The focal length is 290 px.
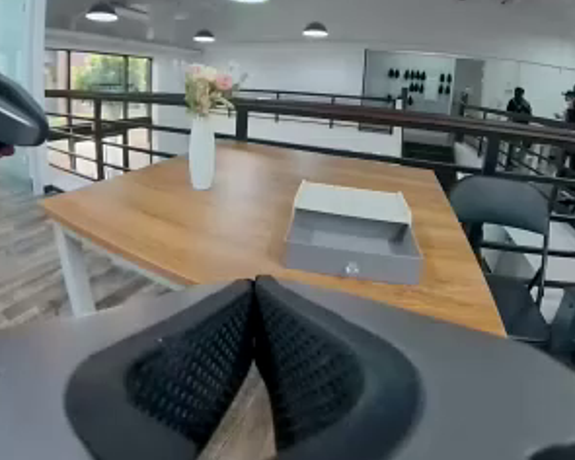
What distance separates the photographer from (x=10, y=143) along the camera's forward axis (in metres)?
0.18

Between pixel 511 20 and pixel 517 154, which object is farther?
pixel 511 20

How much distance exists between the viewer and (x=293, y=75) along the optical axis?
6.45 metres

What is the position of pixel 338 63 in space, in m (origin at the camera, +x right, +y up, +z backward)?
(1.308, 3.843, -6.205)

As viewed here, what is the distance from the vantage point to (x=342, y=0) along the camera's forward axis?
17.350ft

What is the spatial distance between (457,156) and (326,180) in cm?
574.3

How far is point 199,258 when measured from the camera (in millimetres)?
567

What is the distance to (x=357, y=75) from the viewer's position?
631.5 cm

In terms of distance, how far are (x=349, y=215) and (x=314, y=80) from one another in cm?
679.5

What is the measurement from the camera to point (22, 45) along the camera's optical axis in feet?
5.36

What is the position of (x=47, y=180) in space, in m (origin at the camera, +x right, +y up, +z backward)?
(-2.339, 0.336, -2.354)

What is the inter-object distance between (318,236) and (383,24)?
22.851ft

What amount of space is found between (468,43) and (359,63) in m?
2.69

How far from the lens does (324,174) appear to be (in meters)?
1.11

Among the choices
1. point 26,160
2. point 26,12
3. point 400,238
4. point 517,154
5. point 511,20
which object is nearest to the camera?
point 400,238

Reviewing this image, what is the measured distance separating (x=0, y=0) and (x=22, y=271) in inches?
96.38

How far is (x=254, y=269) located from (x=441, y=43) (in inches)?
294.70

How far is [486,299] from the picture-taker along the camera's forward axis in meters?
0.53

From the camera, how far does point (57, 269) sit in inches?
60.94

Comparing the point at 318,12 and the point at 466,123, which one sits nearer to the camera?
the point at 466,123

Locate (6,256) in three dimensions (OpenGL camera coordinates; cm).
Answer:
(-179.2, -31.6, -150.9)

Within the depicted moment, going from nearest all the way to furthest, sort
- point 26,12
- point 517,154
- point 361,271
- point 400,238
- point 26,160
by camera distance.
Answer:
point 361,271 → point 400,238 → point 26,12 → point 26,160 → point 517,154

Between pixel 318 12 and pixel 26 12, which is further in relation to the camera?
pixel 318 12
